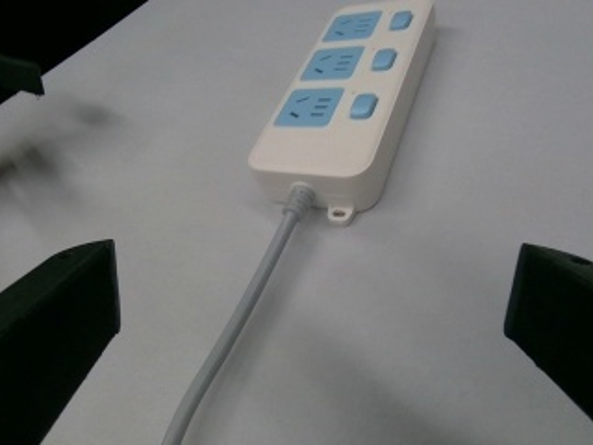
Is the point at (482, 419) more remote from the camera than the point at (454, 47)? No
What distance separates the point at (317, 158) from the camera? 20.7 cm
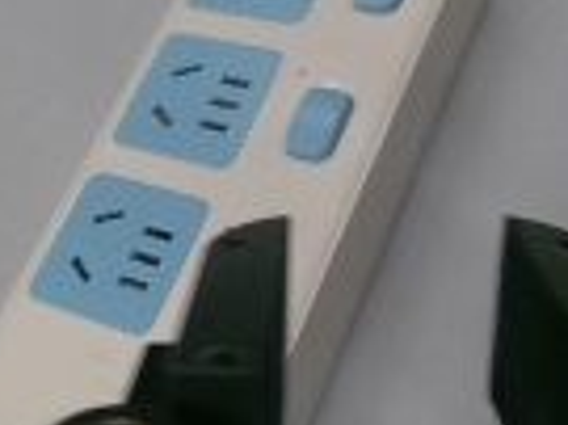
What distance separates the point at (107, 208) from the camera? 21.3 cm
